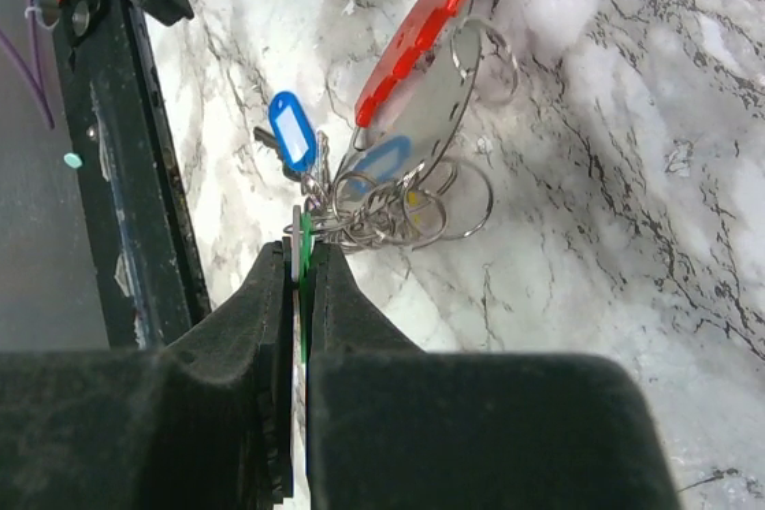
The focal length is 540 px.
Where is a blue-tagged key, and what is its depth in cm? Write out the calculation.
Location: (289, 121)
Edges: (276, 137), (310, 125)
Span in the image = √((310 − 276)² + (137 − 125)²) = 36 px
Real span ≈ 2.0 cm
Distance from the camera = focal length × real span ÷ span in the image = 540 × 2.0 ÷ 36 = 30.0 cm
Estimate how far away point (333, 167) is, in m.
0.28
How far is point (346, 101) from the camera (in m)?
0.27
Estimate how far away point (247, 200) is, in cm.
32.4
